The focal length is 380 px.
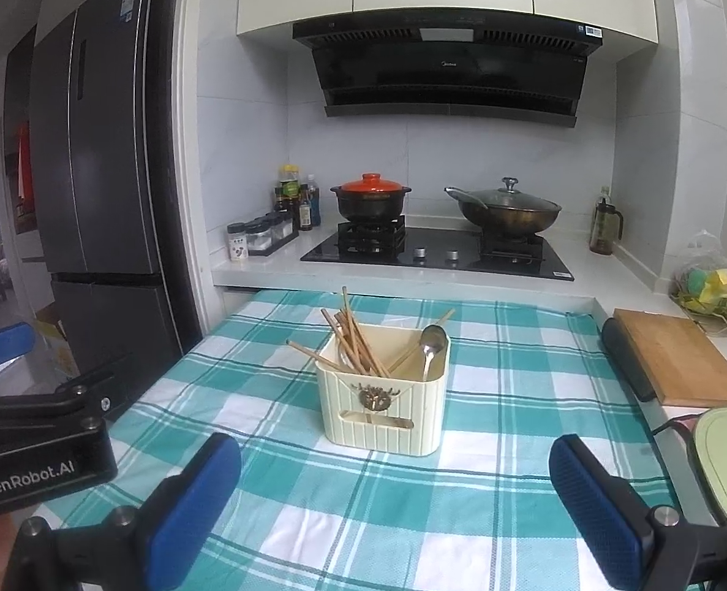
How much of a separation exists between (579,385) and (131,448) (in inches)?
29.45

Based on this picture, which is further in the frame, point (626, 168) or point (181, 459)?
point (626, 168)

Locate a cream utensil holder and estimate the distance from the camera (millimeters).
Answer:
[383, 404], 435 millimeters

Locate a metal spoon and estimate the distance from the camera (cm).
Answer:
(432, 344), 50.4 cm

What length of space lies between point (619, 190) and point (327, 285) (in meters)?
1.05

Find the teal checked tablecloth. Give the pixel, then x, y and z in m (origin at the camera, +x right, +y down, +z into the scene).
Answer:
(400, 537), at (0.036, 0.261, 0.346)

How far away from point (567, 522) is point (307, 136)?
4.789 feet

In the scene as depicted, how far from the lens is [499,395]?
565mm

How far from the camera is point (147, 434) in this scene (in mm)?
493

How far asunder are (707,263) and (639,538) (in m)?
0.96

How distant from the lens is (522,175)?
123.8 cm

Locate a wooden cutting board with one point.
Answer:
(679,360)

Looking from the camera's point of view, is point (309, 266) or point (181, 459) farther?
point (309, 266)

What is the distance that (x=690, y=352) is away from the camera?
19.15 inches

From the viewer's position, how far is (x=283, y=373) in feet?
2.14

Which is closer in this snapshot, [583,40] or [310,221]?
[583,40]

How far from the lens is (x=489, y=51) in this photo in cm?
93.7

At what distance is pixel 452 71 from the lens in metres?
1.02

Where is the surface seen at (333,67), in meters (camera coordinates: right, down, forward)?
(-0.113, -0.760, 1.085)

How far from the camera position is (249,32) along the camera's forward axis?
36.70 inches

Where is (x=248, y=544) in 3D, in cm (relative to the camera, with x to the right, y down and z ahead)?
(-13.4, 27.1, 33.7)
